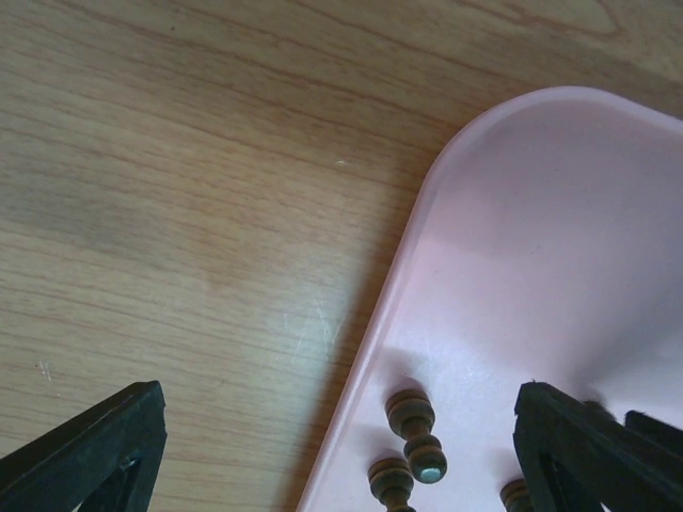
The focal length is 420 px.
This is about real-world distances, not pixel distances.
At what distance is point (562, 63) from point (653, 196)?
0.05 meters

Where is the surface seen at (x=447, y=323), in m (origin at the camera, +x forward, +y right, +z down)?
(0.131, 0.035, 0.021)

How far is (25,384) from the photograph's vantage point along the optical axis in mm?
130

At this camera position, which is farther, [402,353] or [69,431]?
[402,353]

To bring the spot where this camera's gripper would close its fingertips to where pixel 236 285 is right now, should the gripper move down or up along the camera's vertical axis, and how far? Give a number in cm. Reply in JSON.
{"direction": "up", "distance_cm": 2.6}

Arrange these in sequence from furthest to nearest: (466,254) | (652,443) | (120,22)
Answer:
1. (466,254)
2. (120,22)
3. (652,443)

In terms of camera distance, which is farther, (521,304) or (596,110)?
(521,304)

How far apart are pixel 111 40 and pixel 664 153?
0.14 m

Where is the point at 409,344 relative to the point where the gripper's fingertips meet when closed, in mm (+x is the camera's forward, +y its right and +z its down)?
(38, 22, -7)

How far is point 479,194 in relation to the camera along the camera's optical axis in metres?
0.12

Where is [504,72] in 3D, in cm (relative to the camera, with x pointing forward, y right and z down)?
(10.6, 4.3, -4.8)

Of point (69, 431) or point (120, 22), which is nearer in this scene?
point (69, 431)

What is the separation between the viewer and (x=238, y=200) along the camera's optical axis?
0.372 ft

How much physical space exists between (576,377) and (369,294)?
0.268 ft

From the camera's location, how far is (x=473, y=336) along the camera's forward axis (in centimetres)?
13.4

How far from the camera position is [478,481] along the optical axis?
0.527 ft

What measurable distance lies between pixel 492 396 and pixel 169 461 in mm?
116

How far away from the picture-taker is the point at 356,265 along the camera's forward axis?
124 millimetres

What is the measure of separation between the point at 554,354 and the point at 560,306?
0.02m

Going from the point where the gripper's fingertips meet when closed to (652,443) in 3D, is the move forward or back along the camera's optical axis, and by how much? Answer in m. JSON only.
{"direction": "back", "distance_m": 0.032}

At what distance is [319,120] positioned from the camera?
107mm

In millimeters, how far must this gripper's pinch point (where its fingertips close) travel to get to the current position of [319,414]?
54

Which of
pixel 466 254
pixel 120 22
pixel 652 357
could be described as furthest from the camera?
pixel 652 357

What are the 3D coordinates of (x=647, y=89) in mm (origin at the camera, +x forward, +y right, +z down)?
(111, 83, -45)

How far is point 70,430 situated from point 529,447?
0.09 metres

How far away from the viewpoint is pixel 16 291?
0.12m

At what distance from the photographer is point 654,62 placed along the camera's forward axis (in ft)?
0.36
